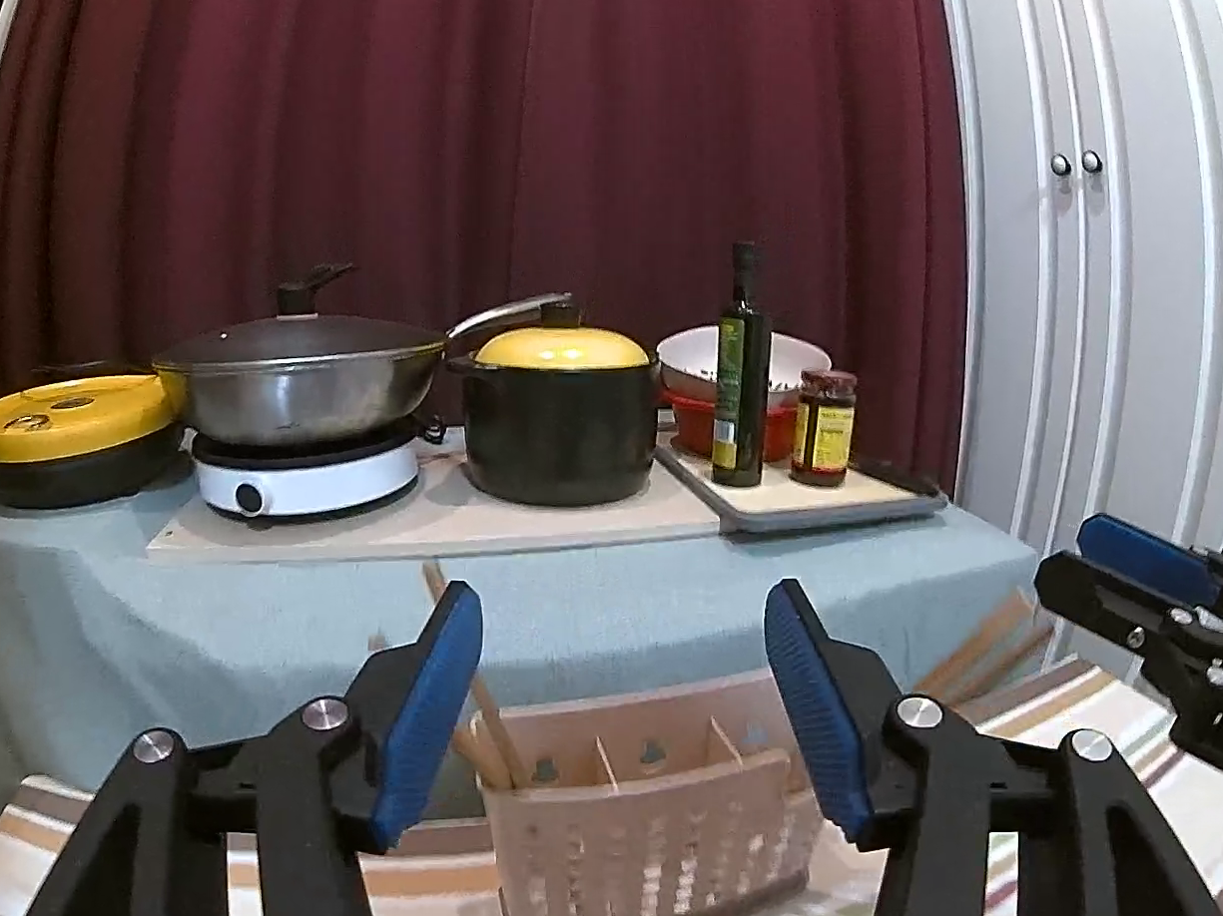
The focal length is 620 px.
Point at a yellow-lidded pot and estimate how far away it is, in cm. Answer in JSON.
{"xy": [560, 426], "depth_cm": 60.9}
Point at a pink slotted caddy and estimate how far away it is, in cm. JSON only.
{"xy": [655, 845], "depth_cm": 24.2}
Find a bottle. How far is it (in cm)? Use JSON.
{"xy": [742, 376], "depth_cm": 64.2}
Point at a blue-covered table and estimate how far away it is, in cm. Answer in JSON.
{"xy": [625, 606], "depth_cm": 51.2}
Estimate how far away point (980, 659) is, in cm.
23.2
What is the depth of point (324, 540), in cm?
51.5
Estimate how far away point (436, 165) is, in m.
0.886
